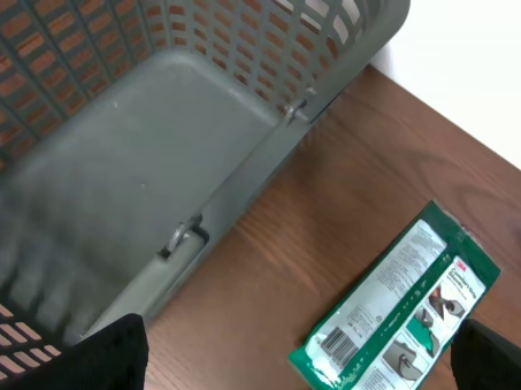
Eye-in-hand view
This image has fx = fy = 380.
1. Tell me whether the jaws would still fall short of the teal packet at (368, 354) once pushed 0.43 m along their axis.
no
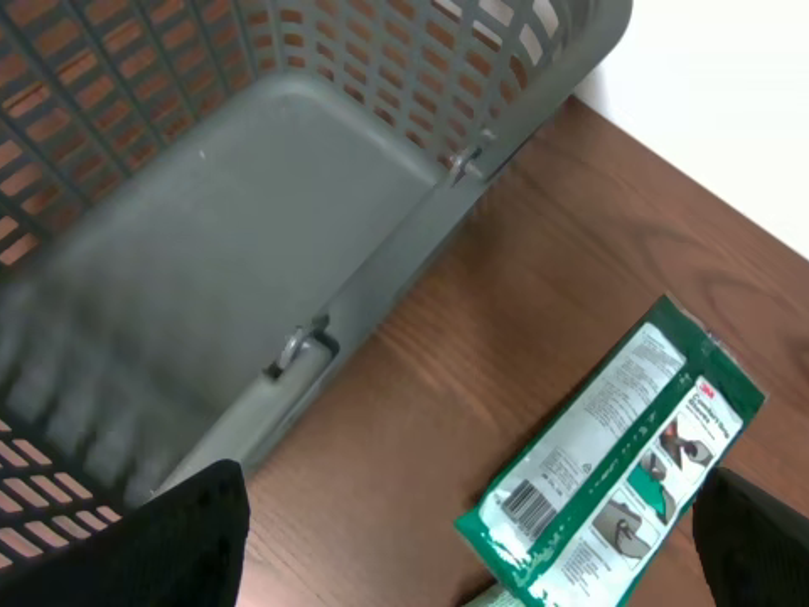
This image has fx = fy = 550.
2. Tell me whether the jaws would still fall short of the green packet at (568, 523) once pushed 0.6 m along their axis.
no
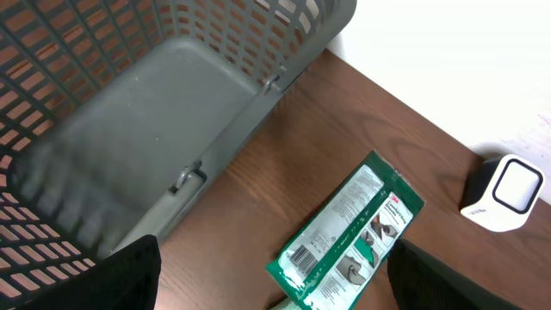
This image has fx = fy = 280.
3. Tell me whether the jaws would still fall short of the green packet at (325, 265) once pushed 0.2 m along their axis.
yes
